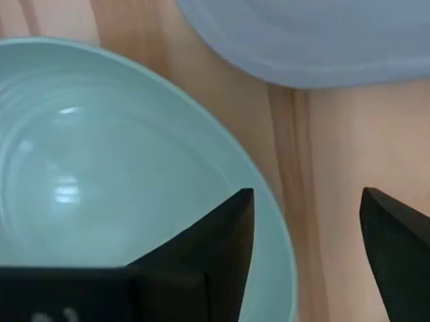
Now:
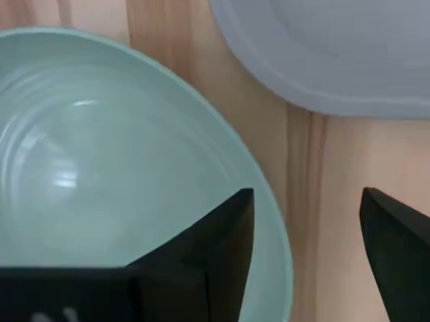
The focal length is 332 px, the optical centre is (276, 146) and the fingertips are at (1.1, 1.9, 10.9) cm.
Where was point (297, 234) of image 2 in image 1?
[297, 221]
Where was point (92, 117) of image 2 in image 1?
[81, 125]
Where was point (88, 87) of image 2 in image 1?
[71, 93]
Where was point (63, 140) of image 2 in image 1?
[56, 151]
